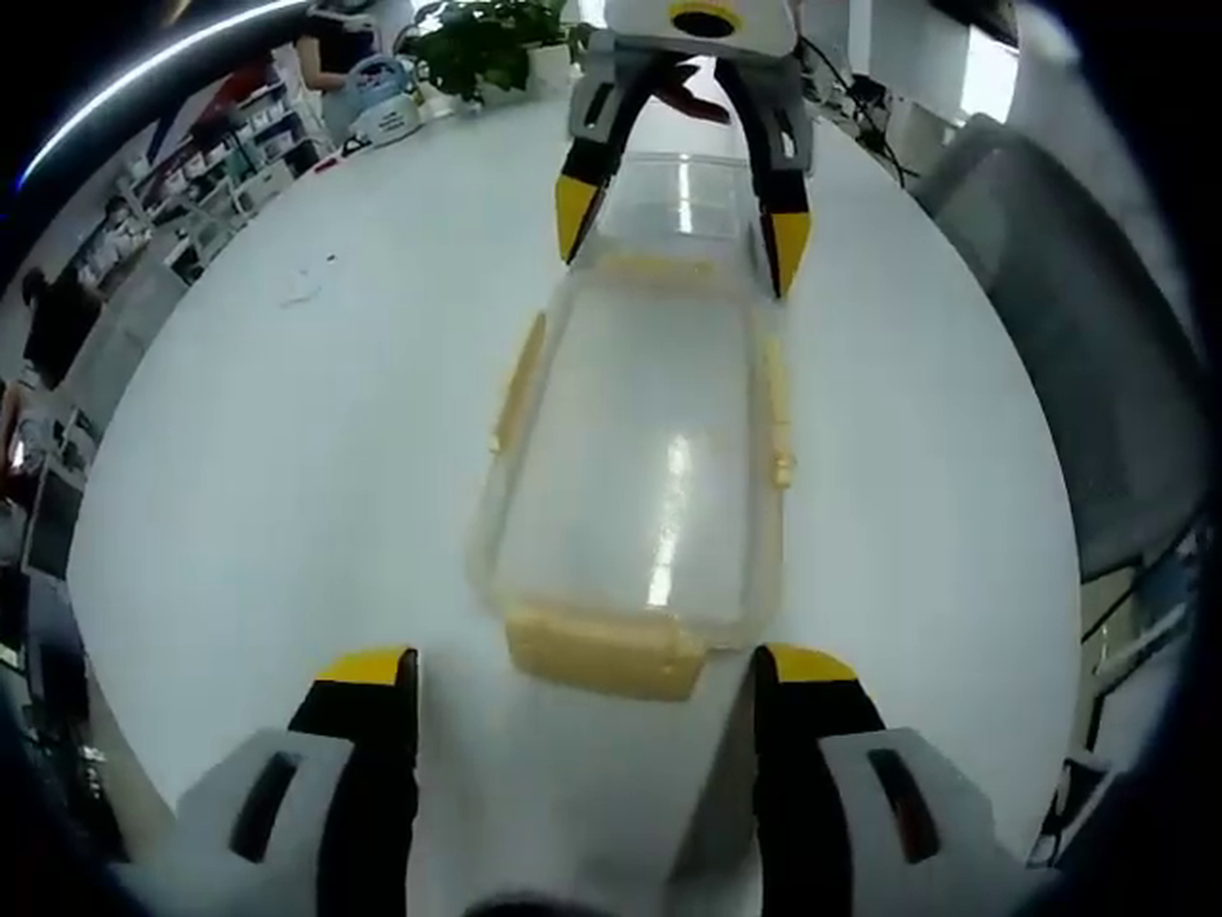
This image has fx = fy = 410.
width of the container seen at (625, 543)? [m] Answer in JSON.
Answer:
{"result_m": 0.122}
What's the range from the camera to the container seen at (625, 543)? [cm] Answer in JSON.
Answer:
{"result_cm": 14.3}
